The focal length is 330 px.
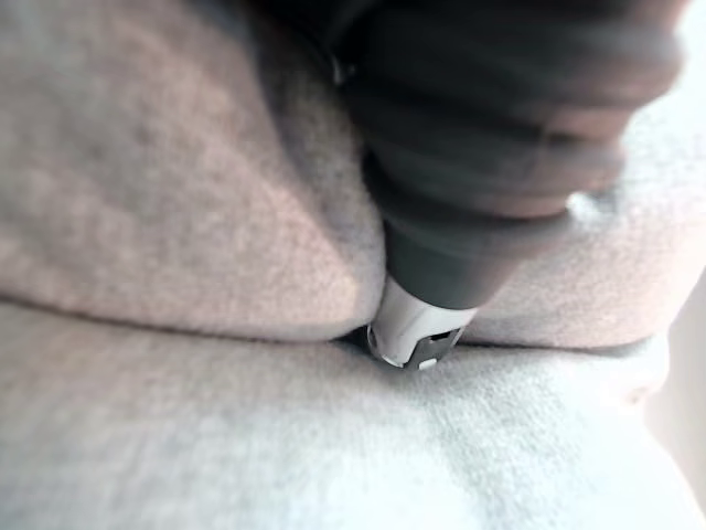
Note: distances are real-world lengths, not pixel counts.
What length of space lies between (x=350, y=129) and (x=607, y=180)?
5.0cm

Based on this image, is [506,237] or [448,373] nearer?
[506,237]

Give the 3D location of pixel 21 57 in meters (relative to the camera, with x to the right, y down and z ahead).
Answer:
(-0.071, -0.045, 0.068)

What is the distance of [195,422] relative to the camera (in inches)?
2.54

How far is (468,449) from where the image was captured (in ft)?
0.25

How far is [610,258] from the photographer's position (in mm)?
73

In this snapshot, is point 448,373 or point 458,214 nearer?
point 458,214

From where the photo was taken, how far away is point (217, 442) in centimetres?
6.4

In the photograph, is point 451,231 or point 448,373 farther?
point 448,373

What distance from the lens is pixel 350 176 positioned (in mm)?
70

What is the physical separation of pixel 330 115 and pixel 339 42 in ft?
0.04

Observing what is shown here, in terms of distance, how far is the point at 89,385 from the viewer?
61 millimetres

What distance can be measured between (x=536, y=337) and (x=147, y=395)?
95 mm

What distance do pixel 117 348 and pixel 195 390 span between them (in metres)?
0.02

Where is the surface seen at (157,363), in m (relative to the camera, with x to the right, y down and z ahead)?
(-0.042, 0.019, 0.070)

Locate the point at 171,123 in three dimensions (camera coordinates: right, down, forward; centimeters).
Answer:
(-3.4, -2.7, 6.0)

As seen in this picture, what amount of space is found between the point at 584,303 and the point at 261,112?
0.09m

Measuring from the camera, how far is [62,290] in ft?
0.22

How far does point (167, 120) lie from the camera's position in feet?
0.20

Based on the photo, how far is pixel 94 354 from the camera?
66 millimetres
